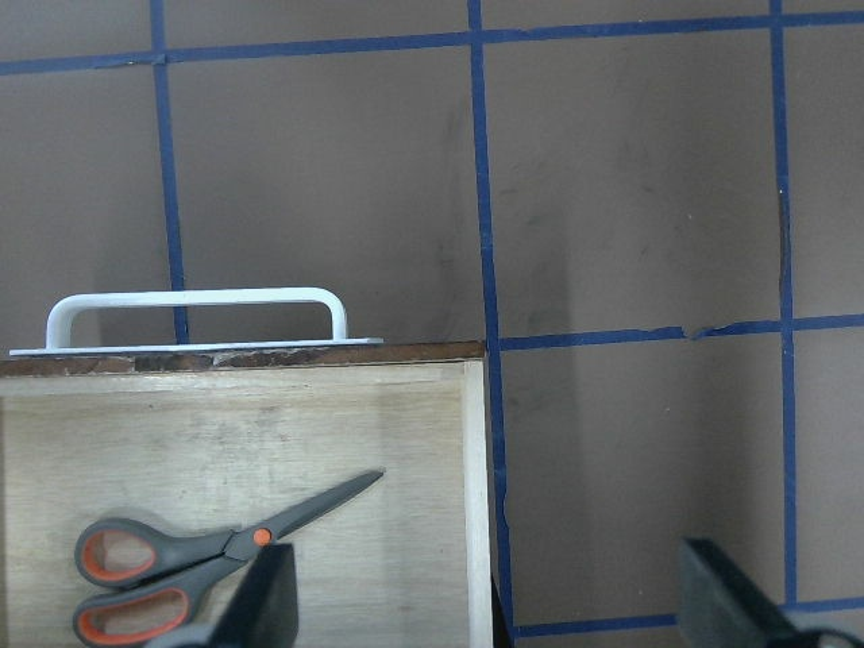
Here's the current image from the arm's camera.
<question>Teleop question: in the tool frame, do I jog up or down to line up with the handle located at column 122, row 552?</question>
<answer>down</answer>
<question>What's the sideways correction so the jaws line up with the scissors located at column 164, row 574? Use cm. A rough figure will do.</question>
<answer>18 cm left</answer>
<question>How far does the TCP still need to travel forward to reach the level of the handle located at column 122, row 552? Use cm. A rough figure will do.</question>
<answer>21 cm</answer>
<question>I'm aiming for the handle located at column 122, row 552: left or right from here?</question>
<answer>left</answer>
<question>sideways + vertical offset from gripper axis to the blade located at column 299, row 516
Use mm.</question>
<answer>96 mm left, then 79 mm down</answer>
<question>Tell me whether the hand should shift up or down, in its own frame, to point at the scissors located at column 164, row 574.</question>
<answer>down</answer>
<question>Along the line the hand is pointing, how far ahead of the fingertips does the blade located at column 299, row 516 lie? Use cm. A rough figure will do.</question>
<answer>22 cm</answer>
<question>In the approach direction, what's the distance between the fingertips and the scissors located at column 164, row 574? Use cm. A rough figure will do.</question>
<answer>21 cm</answer>
